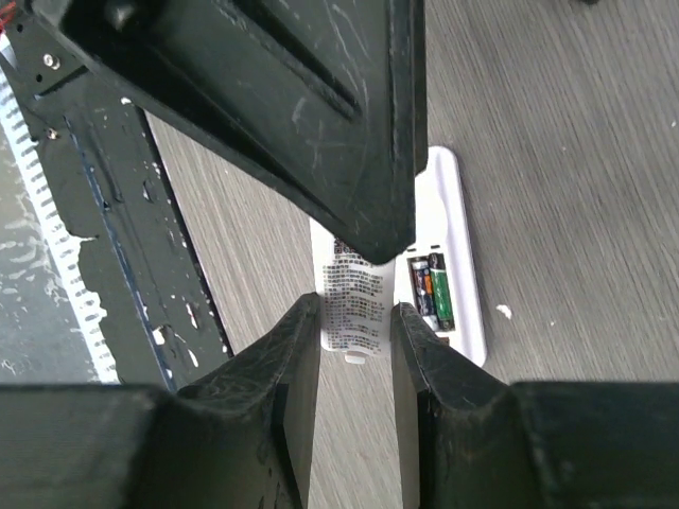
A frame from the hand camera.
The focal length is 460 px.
- distant one of the point at <456, 361>, the point at <655, 336>: the point at <655, 336>
- distant one of the point at <424, 214>, the point at <30, 294>: the point at <30, 294>
- direct distance the point at <655, 336>–the point at <456, 361>: 0.211 m
- spatial distance the point at <459, 75> to the point at <424, 214>: 0.083 m
- sensor-to-point at <459, 75> distance: 0.259 m
